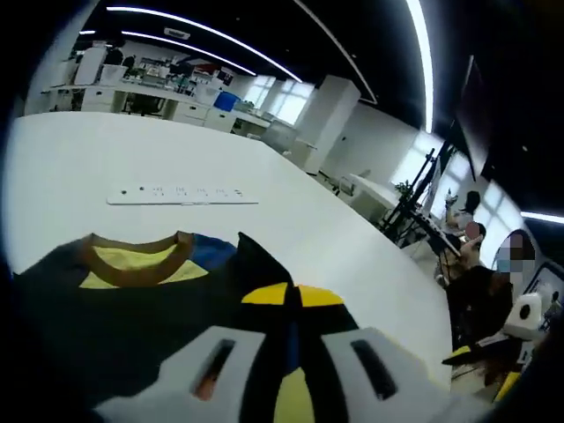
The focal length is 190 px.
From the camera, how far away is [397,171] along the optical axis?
13.743 feet

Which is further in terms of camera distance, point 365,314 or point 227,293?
point 365,314

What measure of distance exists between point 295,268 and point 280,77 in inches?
279.84

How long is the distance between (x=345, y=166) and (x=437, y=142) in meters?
2.783

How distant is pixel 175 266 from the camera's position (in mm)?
161

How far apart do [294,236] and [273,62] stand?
5901 mm

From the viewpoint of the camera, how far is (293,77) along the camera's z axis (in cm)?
511.1

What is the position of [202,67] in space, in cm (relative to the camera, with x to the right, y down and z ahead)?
(-309.5, -492.2, 458.4)

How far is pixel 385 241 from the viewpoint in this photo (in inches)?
23.01

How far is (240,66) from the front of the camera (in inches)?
202.83

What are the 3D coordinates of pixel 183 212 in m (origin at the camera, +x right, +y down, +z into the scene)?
(-0.160, 0.008, 0.246)

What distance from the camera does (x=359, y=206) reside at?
2.541 meters

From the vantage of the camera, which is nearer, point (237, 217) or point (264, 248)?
point (264, 248)

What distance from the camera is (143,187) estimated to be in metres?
0.234

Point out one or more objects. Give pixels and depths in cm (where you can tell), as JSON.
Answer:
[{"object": "garment", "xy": [133, 264]}, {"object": "white strip", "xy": [181, 194], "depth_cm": 27.8}, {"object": "worktop", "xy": [53, 159]}]

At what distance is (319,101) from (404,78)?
2.223 m

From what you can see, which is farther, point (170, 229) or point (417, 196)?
point (417, 196)

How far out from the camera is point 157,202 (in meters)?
0.230
